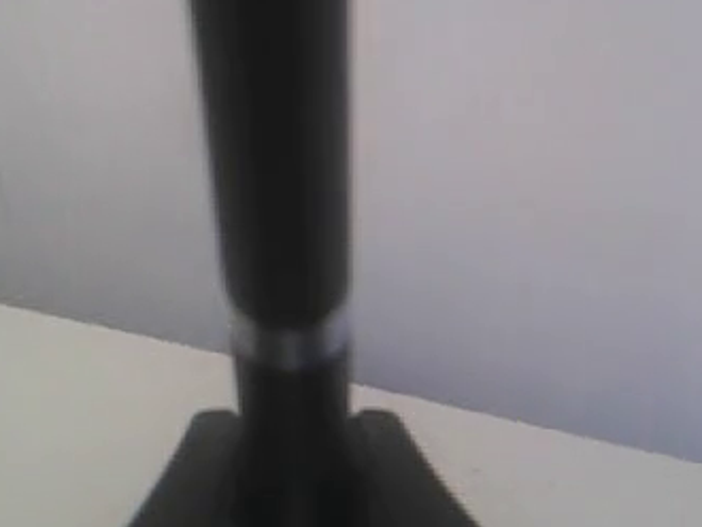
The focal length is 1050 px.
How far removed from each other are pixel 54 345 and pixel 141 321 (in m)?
0.12

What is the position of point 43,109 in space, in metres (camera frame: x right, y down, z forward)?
(-0.185, -0.093, 0.618)

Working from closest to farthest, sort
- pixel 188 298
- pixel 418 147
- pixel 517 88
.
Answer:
1. pixel 517 88
2. pixel 418 147
3. pixel 188 298

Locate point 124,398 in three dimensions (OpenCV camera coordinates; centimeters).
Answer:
(-12.0, 7.1, 55.0)

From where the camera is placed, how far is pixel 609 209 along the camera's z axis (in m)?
0.54

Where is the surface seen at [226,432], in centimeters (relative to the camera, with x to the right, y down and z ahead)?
(-1.3, 1.8, 11.2)

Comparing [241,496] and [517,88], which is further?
[517,88]

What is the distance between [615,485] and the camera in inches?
20.21

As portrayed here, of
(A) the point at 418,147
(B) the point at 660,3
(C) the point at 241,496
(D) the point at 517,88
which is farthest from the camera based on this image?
(A) the point at 418,147

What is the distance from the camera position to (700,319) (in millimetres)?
561

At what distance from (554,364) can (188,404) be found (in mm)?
208

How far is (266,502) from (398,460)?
0.01 m

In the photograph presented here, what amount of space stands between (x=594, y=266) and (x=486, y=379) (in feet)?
0.35

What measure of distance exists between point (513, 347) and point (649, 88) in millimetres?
180

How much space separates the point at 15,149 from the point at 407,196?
0.26 metres

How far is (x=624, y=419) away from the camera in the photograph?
612 millimetres

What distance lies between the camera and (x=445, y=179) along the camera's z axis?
0.56 metres

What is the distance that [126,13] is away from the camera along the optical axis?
1.826ft

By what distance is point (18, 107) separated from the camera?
2.043ft

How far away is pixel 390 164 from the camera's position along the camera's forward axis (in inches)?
22.07

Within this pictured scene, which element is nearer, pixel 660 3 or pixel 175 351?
pixel 660 3

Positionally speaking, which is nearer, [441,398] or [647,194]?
[647,194]

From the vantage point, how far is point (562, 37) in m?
0.48
